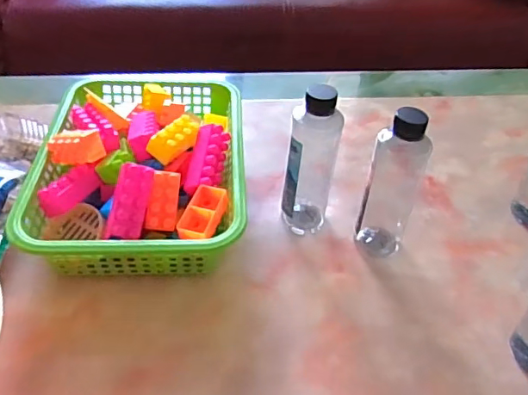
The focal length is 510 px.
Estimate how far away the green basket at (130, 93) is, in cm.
59.3
